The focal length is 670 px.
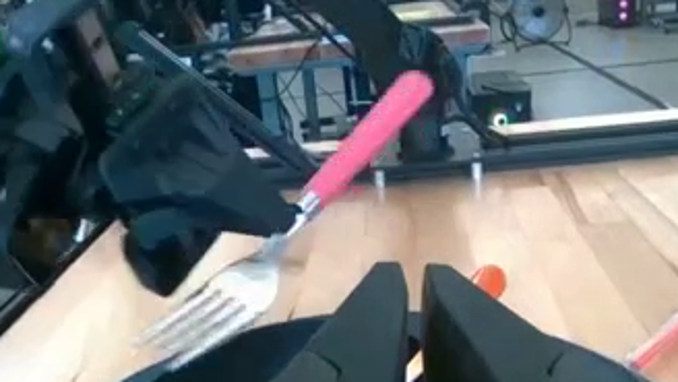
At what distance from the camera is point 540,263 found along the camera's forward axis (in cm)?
53.1

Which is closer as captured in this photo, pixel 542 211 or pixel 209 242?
pixel 209 242

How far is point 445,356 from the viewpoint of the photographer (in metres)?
0.090

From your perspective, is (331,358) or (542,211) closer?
(331,358)

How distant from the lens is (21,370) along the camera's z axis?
45.8cm

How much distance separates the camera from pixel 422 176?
731 millimetres

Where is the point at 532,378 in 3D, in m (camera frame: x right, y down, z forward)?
(0.019, 0.019, 0.067)

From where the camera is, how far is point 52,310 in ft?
1.757

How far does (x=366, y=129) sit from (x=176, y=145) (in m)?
0.096

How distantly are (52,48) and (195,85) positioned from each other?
67mm

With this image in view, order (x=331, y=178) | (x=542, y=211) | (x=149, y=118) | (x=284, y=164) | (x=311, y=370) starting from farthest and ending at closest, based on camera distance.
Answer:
(x=284, y=164) > (x=542, y=211) > (x=331, y=178) > (x=149, y=118) > (x=311, y=370)

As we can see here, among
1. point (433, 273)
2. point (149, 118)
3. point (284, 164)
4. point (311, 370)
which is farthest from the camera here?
point (284, 164)

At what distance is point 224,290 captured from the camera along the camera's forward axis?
1.198 ft

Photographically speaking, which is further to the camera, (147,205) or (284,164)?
(284,164)

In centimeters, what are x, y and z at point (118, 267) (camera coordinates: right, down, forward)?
(-19.5, 6.8, 59.7)

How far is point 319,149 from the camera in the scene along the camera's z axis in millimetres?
792

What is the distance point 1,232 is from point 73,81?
6.8 centimetres

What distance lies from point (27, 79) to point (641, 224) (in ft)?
1.632

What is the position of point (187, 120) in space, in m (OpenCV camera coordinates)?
(-0.067, -0.031, 0.298)

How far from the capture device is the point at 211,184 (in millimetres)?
293

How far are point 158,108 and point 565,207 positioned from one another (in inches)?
17.54

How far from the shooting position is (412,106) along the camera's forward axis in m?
0.349

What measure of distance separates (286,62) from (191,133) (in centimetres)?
132.3
